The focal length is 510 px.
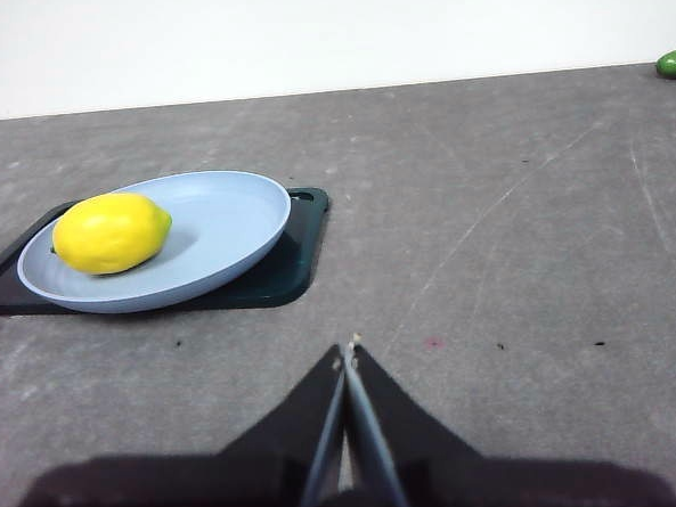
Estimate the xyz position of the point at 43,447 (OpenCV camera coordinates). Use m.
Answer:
(-0.154, 0.102, 0.273)

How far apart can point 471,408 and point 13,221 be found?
0.477 m

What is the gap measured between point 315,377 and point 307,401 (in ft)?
0.035

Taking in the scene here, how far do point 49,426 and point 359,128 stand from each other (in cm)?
45.5

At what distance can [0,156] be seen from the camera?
689 millimetres

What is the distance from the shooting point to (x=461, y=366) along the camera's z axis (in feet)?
0.923

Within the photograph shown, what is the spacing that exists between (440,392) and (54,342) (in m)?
0.254

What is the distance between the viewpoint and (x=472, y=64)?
71.9cm

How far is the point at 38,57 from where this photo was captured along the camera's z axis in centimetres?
78.0

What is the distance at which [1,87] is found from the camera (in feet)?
2.669

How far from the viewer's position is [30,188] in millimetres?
582

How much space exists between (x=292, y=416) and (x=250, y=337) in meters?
0.239

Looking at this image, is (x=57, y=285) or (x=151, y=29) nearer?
(x=57, y=285)

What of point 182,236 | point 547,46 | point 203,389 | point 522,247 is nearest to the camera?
point 203,389

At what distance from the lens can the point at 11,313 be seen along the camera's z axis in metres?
0.378

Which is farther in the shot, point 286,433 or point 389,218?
point 389,218

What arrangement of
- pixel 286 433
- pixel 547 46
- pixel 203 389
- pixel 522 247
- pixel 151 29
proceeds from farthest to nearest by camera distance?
1. pixel 151 29
2. pixel 547 46
3. pixel 522 247
4. pixel 203 389
5. pixel 286 433

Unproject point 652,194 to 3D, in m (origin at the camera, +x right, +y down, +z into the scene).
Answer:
(0.248, -0.047, 0.404)

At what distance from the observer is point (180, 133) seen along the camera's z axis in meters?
0.679

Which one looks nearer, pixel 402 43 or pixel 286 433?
pixel 286 433

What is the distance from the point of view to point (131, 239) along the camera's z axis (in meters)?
0.363

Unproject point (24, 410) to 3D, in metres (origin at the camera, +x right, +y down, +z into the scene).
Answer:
(-0.179, 0.090, 0.296)

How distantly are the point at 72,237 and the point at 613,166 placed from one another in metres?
0.440
